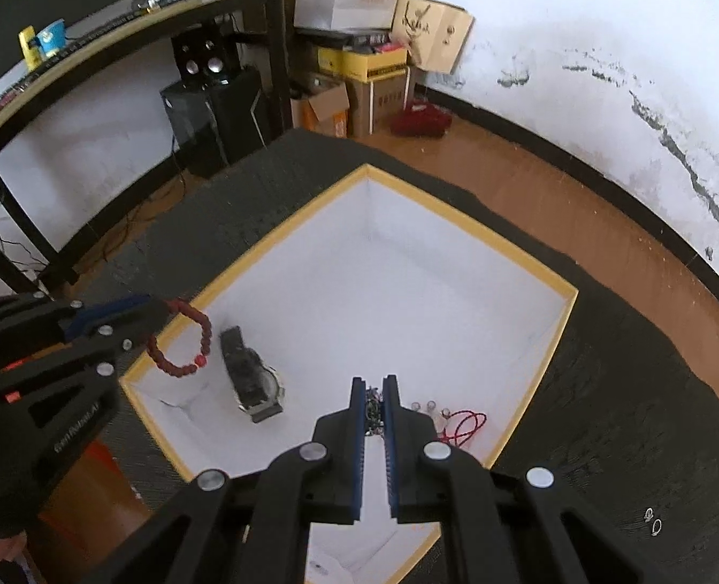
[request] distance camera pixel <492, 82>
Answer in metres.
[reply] Roughly 1.194 metres.
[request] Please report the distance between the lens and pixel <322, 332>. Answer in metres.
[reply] Roughly 0.337 metres.
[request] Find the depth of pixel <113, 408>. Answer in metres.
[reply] Roughly 0.090 metres.
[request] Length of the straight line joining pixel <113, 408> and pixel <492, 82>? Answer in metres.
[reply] Roughly 1.649 metres.
